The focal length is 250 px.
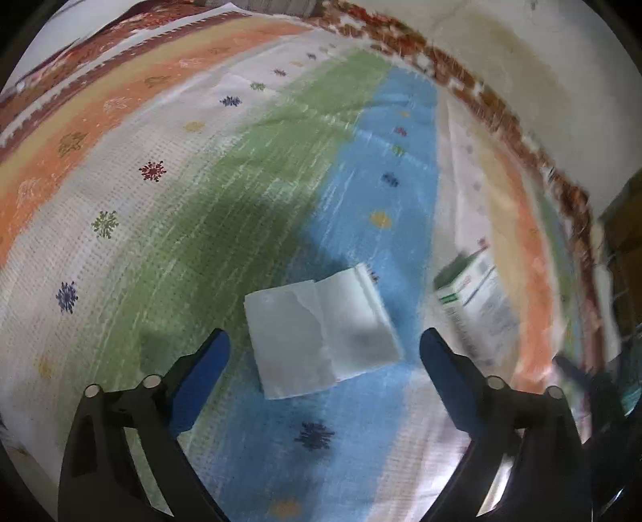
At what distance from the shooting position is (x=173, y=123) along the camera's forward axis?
0.566ft

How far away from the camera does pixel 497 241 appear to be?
280 millimetres

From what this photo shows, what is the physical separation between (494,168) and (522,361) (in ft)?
1.226

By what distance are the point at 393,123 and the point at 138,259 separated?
0.341 m

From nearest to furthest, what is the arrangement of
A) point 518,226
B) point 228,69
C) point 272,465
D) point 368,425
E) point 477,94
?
point 272,465 < point 368,425 < point 228,69 < point 518,226 < point 477,94

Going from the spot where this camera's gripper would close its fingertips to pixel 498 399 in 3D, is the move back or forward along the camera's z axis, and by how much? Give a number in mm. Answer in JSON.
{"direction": "back", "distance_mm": 77}

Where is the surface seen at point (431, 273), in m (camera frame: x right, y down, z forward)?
(0.097, 0.007, 0.210)

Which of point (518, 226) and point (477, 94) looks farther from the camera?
point (477, 94)

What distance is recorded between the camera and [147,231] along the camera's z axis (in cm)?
13.4

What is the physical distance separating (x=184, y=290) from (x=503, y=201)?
0.470m

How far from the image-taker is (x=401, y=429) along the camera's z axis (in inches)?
5.58

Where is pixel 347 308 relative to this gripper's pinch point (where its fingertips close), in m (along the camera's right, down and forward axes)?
(0.013, -0.010, 0.010)

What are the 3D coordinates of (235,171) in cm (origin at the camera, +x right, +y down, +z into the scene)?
(-7.1, -7.5, 17.7)

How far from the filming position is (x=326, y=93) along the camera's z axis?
27.3cm

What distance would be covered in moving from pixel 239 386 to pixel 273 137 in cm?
20.8

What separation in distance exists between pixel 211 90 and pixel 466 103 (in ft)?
2.252

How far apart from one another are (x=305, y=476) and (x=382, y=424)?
0.208 feet

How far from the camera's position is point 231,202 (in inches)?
6.52

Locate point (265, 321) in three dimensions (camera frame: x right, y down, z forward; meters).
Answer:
(-0.033, 0.031, 0.132)

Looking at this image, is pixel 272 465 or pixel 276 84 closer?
pixel 272 465

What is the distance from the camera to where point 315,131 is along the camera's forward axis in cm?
23.2

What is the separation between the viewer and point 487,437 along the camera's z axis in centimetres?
4.2

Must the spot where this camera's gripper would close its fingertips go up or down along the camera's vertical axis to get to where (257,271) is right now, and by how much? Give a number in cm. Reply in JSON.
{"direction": "up", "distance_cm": 3.1}

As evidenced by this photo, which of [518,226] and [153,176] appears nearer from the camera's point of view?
[153,176]

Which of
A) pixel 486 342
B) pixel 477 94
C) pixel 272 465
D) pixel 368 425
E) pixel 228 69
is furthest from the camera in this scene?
pixel 477 94

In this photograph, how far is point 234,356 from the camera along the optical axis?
0.129 meters

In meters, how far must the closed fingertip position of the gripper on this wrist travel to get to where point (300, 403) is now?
0.050
